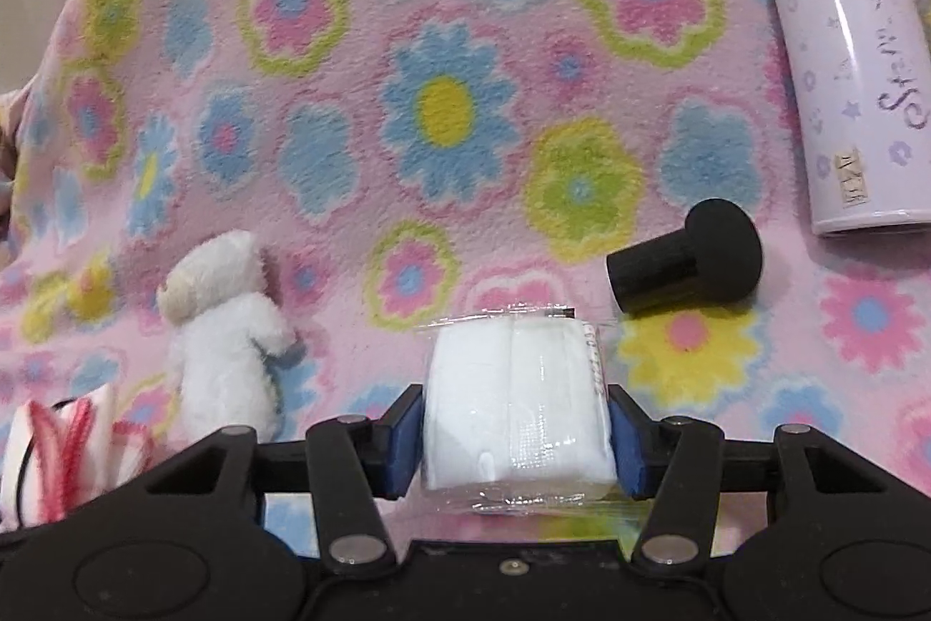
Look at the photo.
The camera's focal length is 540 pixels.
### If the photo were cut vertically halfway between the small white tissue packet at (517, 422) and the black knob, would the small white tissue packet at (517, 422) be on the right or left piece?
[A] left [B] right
A

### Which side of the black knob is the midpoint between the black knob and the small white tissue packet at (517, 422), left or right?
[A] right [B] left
B

